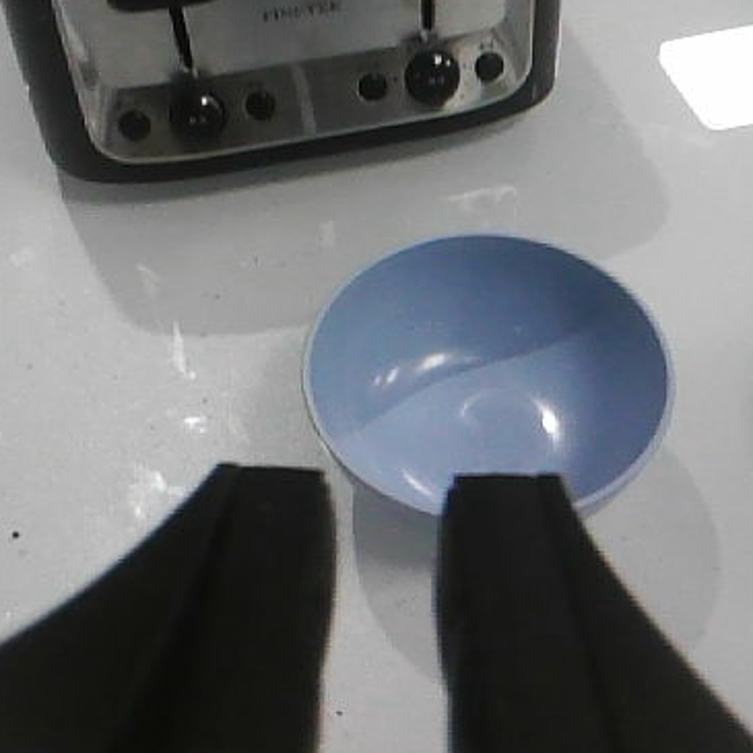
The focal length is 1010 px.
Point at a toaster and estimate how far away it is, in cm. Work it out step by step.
Pixel: (217, 13)
Opposite edges: (7, 19), (558, 19)
Size in pixels = 558 - 7 = 551 px
Real size ≈ 25.2 cm
Distance from the camera = focal length · real size / size in pixels = 1010 · 25.2 / 551 = 46.2 cm
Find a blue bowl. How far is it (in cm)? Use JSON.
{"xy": [473, 353], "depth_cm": 42.8}
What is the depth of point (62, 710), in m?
0.070
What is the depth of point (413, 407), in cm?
41.6
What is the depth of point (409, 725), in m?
0.341
